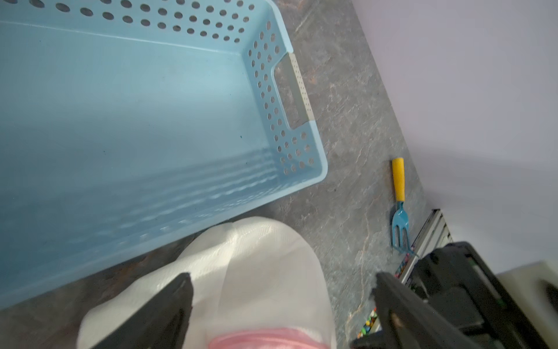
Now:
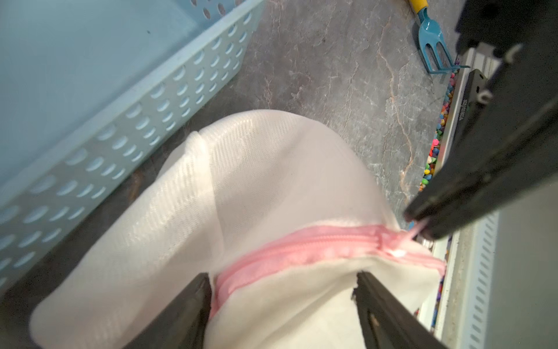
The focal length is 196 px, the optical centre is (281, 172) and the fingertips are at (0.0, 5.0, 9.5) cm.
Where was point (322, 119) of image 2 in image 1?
[313, 243]
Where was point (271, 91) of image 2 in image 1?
[290, 207]
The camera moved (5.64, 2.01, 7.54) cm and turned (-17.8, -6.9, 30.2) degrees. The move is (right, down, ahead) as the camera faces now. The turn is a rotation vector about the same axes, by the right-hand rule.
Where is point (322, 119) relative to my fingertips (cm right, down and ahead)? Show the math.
In image 1: (313, 243)
Lens distortion: small, but non-square pixels can throw off triangulation
Depth: about 22.2 cm
Right of the camera: about 4.7 cm
Down from the camera: about -5.5 cm
Offset = (right, down, depth) - fingertips = (4.7, -5.5, 22.2) - (0.0, 5.0, 9.5) = (4.7, -10.5, 12.7) cm
Would the fingertips close on that exact spot? no
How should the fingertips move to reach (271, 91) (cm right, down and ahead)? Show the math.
In image 1: (290, 207)
Lens distortion: small
Without the rotation = (290, 207) rotated by (17.8, 6.9, -30.2) degrees = (314, 133)
Parallax in x = 314 - 271 = 43 px
Pixels from centre = 314 - 281 = 33 px
Depth = (focal length * move right - pixels from centre * move ahead) / parallax = (196 * 5.64 - 33 * 7.54) / 43 = (1105.44 - 248.82) / 43 = 856.62 / 43 = 19.9 cm
Right of the camera: about -1.0 cm
Down from the camera: about -7.7 cm
Offset = (right, down, depth) - fingertips = (-1.0, -7.7, 19.9) - (0.0, 5.0, 9.5) = (-1.0, -12.7, 10.4) cm
Would the fingertips close on that exact spot? no
